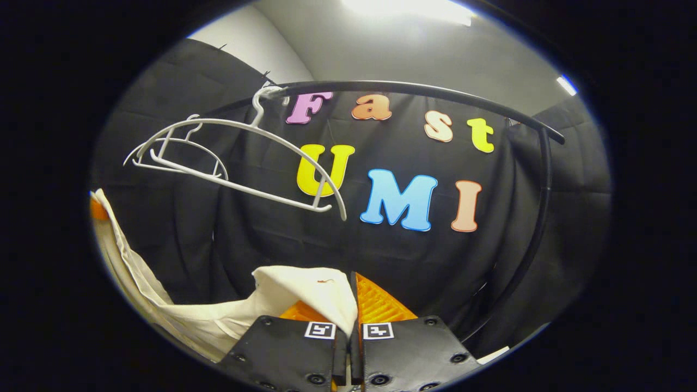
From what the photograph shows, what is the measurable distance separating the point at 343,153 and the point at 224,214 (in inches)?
32.08

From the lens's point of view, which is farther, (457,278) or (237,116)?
(237,116)

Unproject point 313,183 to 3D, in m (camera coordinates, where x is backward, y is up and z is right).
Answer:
(-0.832, 0.092, -0.175)

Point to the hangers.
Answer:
[234, 163]

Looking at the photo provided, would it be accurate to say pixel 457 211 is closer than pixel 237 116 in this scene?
Yes

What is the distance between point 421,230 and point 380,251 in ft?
0.729

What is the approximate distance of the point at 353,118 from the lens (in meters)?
0.861

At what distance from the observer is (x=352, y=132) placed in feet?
2.793

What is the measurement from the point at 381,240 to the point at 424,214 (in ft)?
0.813

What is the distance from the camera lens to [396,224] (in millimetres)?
777

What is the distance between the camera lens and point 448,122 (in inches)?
30.71

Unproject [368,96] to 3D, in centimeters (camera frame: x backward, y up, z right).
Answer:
(-86.5, 70.3, 11.2)

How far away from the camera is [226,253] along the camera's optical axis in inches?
32.21

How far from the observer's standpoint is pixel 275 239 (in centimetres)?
81.5

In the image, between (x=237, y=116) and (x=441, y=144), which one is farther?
(x=237, y=116)

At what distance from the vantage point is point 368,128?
84.1 centimetres

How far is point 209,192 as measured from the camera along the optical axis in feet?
2.594

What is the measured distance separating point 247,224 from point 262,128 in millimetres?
691
